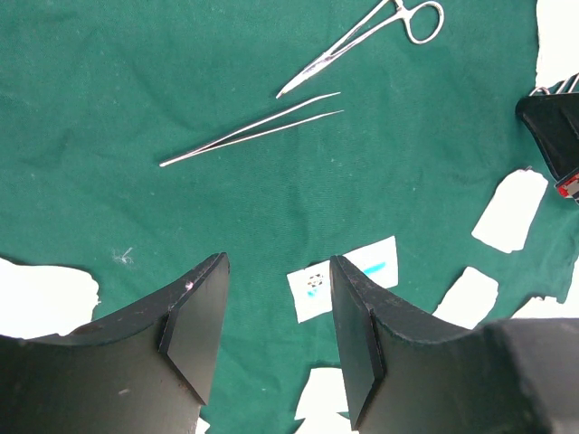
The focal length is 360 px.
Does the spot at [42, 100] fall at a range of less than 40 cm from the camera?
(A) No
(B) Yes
B
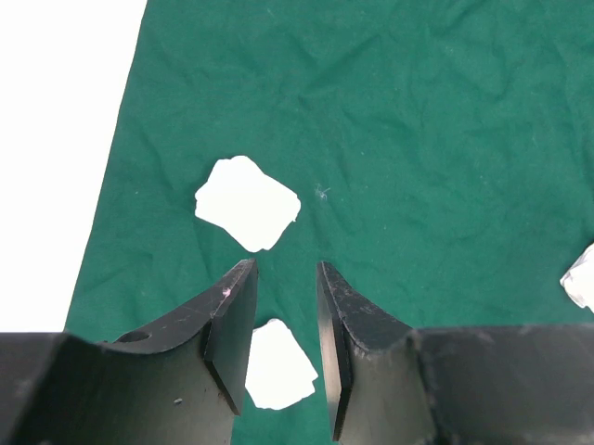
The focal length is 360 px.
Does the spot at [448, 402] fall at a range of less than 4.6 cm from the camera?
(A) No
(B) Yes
B
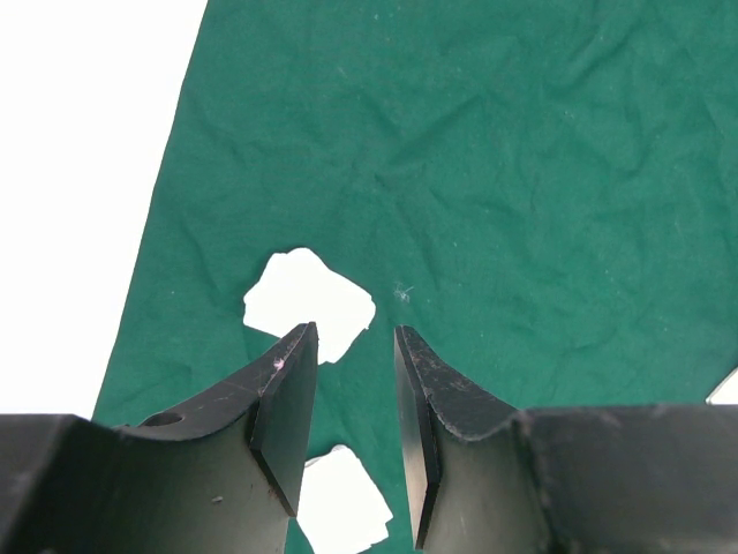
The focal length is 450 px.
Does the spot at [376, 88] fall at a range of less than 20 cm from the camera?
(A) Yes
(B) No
B
